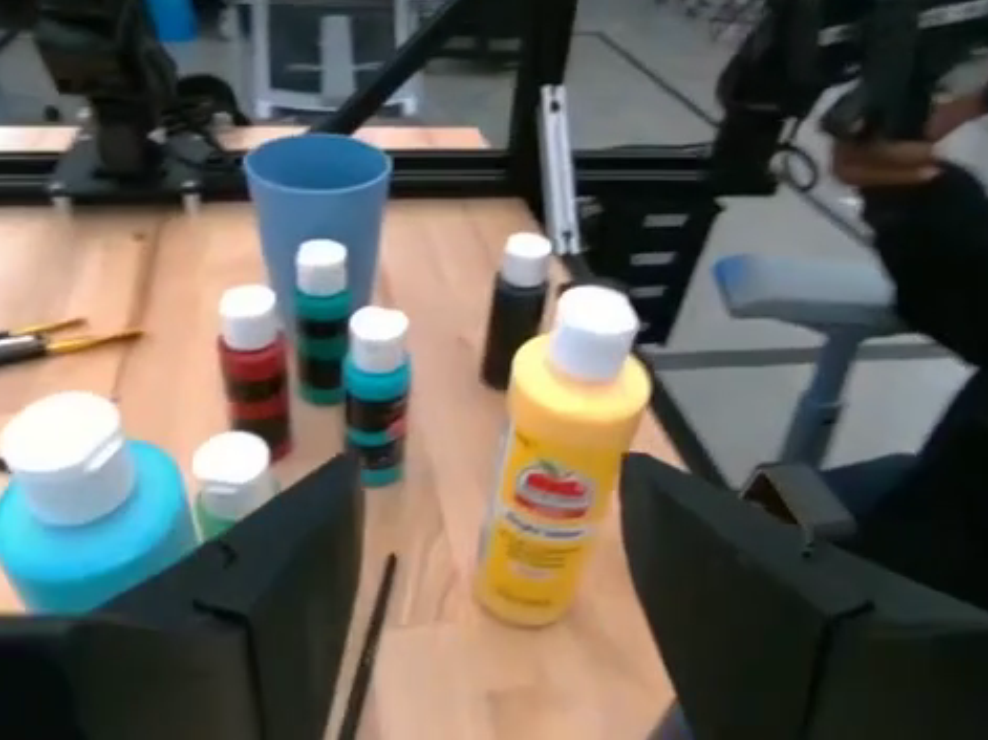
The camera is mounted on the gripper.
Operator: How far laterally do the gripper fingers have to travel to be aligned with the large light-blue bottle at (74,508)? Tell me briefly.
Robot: 10.0 cm left or so.
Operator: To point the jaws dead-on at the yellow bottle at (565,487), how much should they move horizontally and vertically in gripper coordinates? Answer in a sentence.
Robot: Go 3.8 cm right and 7.0 cm down.
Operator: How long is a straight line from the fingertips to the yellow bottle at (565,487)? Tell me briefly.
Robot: Roughly 14.7 cm.
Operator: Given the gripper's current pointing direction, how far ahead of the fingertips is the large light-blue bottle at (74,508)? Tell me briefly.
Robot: Estimated 5.0 cm.
